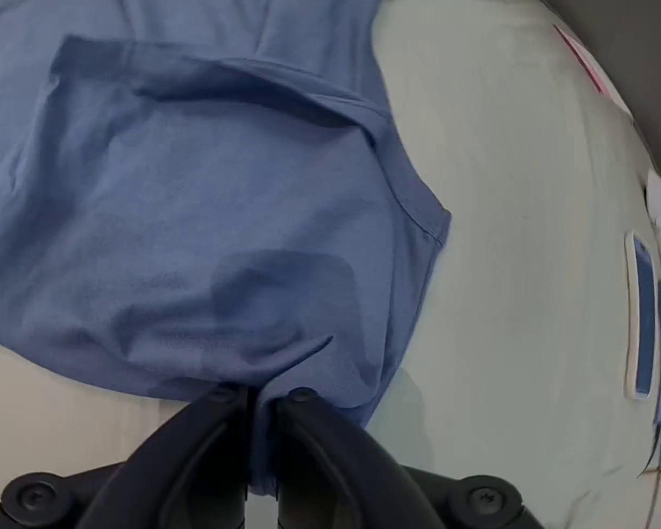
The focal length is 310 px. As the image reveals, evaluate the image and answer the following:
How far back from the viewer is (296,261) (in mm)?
135

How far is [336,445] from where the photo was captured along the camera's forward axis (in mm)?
69

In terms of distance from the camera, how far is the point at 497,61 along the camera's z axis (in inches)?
8.97

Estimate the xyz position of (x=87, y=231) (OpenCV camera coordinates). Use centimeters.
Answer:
(-11.9, -1.6, 11.7)

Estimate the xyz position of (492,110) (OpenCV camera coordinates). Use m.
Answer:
(0.128, -0.111, 0.194)

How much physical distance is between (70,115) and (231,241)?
128 millimetres

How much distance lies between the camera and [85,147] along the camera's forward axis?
4.71 inches

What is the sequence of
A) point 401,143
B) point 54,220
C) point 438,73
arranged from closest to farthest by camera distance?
1. point 54,220
2. point 401,143
3. point 438,73

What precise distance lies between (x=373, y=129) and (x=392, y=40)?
11.0 centimetres

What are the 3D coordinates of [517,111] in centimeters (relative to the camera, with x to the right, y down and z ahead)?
(16.1, -11.9, 20.4)

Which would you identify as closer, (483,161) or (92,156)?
(92,156)

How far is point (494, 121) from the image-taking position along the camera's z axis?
190mm

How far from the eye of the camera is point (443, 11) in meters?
0.240

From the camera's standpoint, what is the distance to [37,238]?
107mm

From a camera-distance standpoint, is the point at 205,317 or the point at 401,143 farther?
the point at 401,143

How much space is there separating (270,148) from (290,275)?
0.067 meters

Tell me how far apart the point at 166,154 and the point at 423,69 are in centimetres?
18.6

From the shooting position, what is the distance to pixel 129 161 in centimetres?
12.8

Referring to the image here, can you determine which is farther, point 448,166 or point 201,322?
point 448,166

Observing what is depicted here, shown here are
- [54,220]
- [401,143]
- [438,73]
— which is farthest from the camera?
[438,73]

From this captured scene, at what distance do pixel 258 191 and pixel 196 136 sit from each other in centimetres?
4.7

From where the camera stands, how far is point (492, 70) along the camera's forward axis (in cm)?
21.8

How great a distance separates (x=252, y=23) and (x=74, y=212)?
6.71 inches
